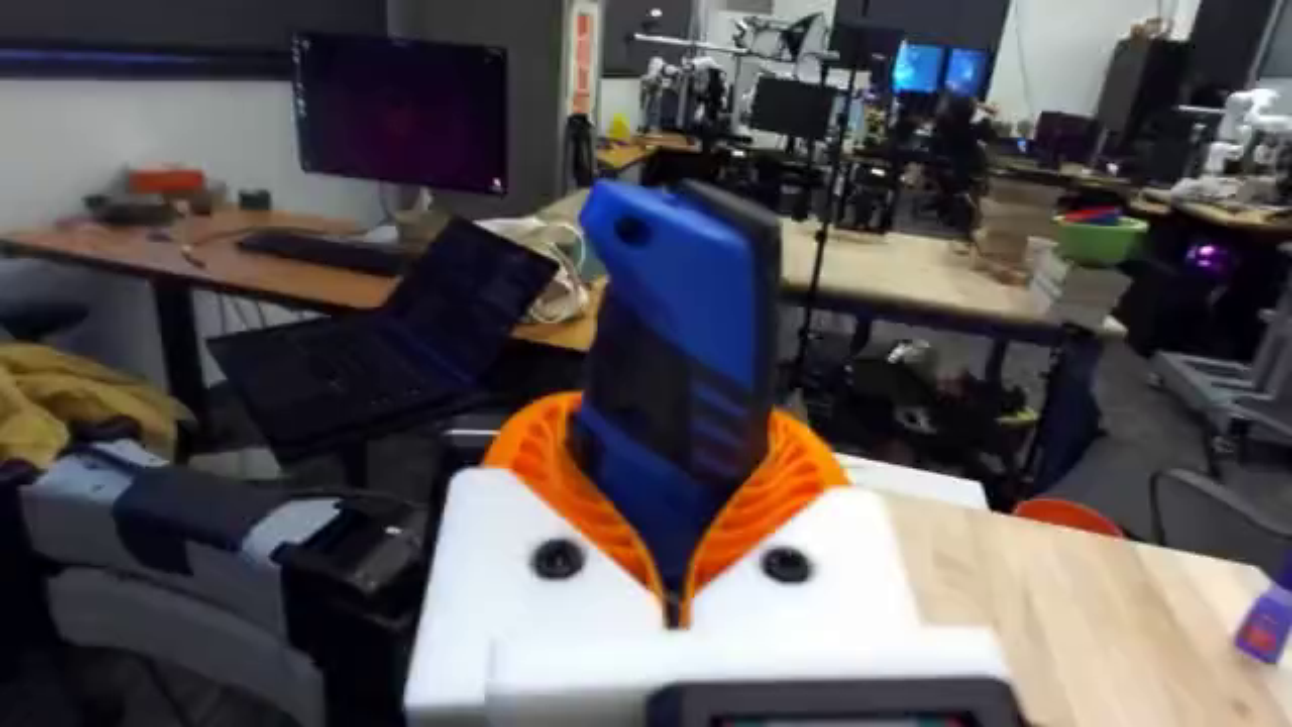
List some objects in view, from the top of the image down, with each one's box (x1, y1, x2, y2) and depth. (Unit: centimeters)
black computer monitor: [293, 34, 509, 196], 177.2 cm
black computer monitor: [892, 42, 945, 93], 531.4 cm
black computer monitor: [945, 48, 991, 97], 524.1 cm
black computer monitor: [749, 77, 840, 141], 423.8 cm
black computer monitor: [898, 91, 941, 119], 522.7 cm
black computer monitor: [1141, 109, 1223, 186], 376.0 cm
black computer monitor: [1032, 111, 1100, 164], 448.4 cm
green bowl: [1054, 216, 1149, 267], 182.6 cm
white cable bundle: [478, 216, 589, 323], 141.0 cm
black laptop: [210, 218, 557, 448], 102.0 cm
black keyboard: [238, 230, 410, 277], 160.5 cm
yellow cloth: [0, 343, 194, 469], 130.3 cm
black chair: [1149, 469, 1292, 576], 134.1 cm

